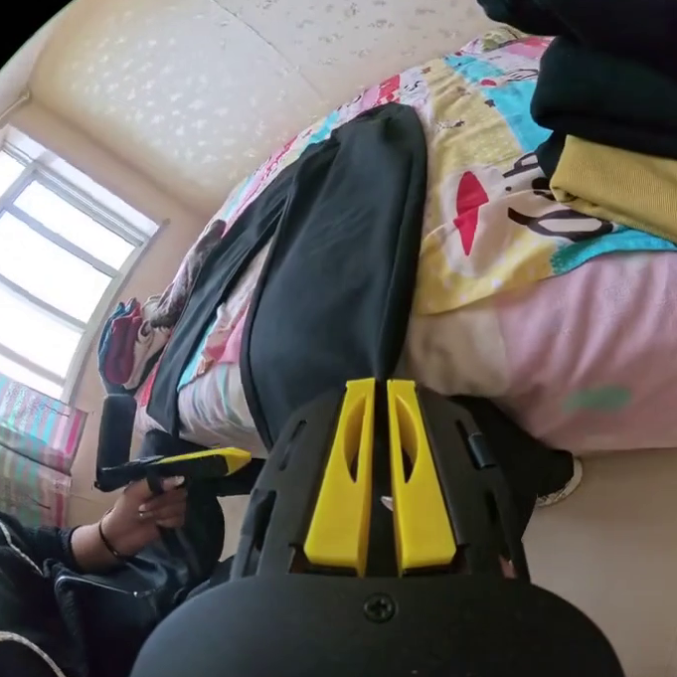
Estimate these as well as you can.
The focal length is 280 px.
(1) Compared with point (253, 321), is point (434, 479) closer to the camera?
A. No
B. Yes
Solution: B.
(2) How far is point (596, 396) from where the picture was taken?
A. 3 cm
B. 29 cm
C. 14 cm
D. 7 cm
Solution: C.
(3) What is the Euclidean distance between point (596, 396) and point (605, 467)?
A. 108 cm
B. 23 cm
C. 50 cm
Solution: C.
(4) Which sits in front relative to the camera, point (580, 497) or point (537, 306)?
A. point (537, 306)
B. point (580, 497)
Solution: A.
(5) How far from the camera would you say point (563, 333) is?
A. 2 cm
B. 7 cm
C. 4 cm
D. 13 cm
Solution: D.
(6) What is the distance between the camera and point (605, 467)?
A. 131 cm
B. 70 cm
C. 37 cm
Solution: C.
